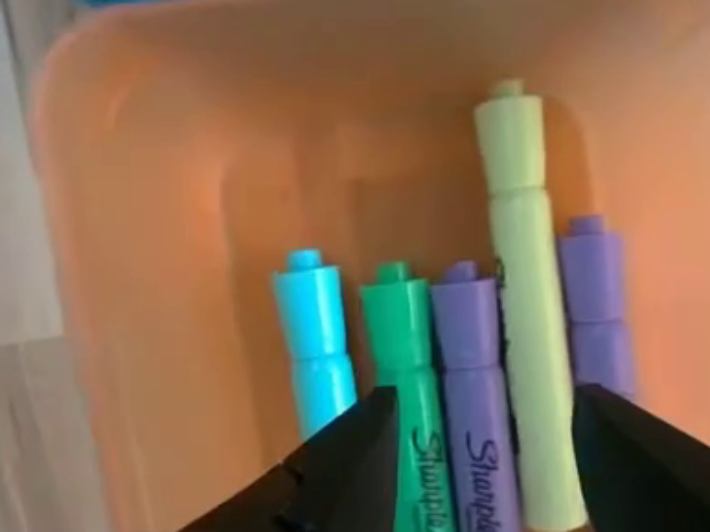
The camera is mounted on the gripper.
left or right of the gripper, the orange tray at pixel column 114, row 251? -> Left.
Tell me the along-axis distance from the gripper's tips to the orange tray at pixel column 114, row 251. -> Roughly 7.3 centimeters ahead of the tips.
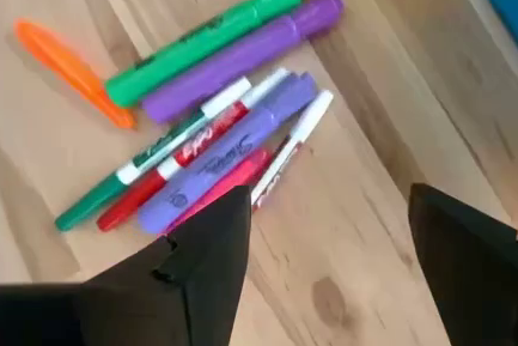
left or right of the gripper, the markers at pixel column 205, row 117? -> Left.
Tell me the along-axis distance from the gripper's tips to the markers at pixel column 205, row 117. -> Roughly 11.1 centimeters ahead of the tips.
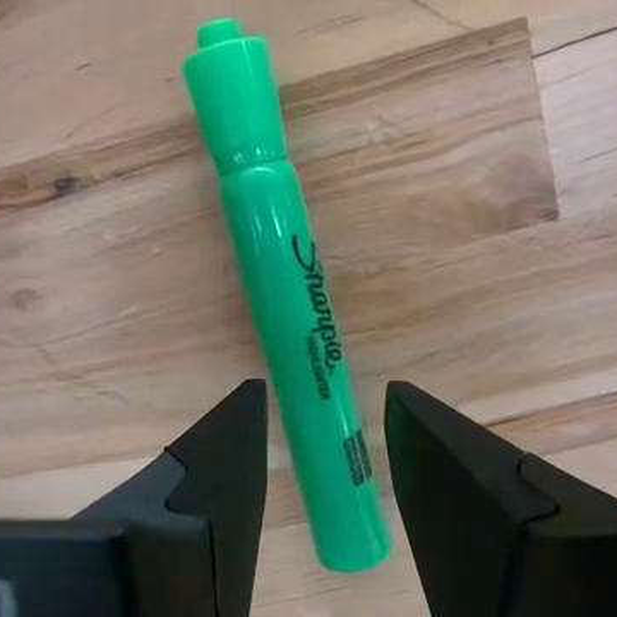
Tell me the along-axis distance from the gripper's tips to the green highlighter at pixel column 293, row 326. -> Roughly 0.8 centimeters ahead of the tips.
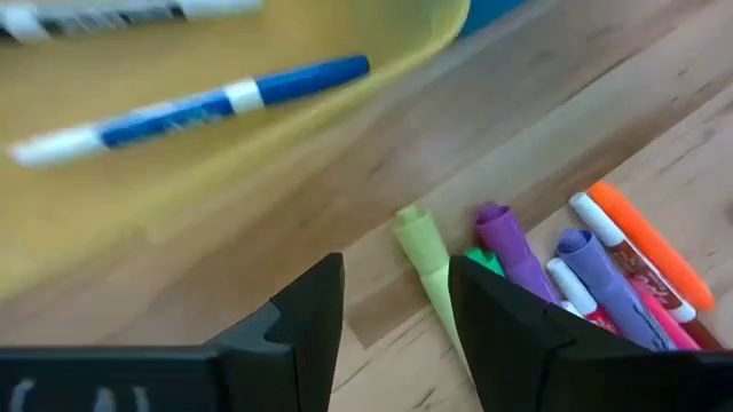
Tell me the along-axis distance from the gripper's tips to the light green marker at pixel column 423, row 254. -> Roughly 3.1 centimeters ahead of the tips.
